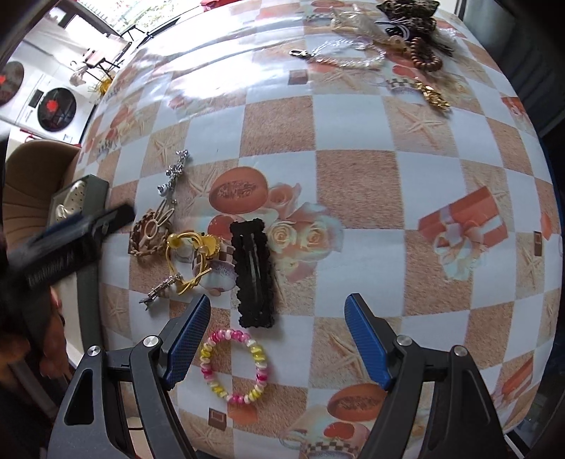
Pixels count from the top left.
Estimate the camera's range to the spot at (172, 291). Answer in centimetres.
18.4 centimetres.
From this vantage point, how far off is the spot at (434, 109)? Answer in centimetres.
13.9 centimetres.
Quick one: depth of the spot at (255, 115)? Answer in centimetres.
18.2 centimetres.
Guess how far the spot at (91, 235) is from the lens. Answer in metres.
0.093 metres.
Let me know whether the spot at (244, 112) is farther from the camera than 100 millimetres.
Yes.
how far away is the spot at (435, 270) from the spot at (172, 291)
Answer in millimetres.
227 millimetres.
